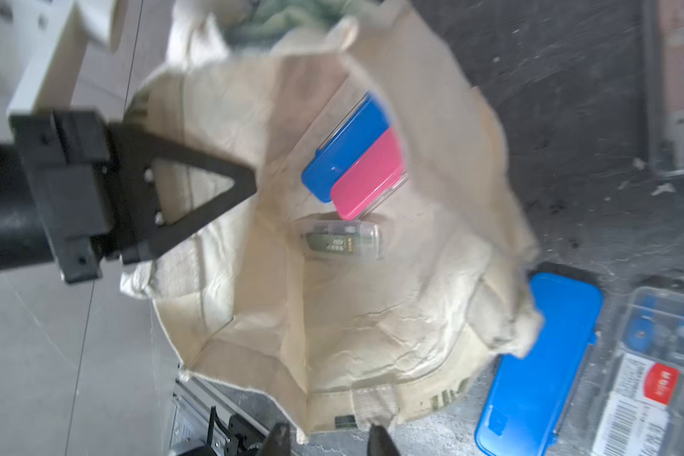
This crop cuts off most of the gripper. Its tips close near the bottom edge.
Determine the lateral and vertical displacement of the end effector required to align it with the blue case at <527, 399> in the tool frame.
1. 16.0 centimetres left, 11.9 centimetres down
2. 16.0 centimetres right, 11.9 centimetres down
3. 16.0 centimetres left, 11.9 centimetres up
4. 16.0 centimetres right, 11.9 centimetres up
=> 2.
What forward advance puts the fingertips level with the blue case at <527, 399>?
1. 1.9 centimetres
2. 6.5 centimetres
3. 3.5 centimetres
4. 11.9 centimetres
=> 4.
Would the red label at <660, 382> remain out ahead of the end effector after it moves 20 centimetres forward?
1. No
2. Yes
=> 1.
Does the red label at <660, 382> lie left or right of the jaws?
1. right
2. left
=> 1.
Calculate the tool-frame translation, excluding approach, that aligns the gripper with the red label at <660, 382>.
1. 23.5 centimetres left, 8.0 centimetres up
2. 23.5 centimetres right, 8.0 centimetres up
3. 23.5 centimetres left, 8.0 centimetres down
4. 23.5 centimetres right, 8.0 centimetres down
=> 4.
